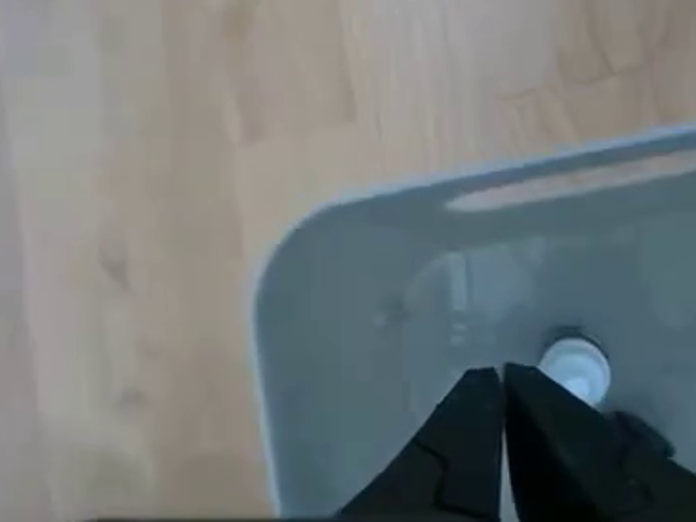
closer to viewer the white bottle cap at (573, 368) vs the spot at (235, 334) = white bottle cap at (573, 368)
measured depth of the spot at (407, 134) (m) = 0.186
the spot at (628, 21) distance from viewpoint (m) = 0.164
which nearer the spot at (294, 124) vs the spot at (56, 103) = spot at (294, 124)
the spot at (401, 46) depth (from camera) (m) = 0.187
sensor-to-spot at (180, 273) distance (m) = 0.214
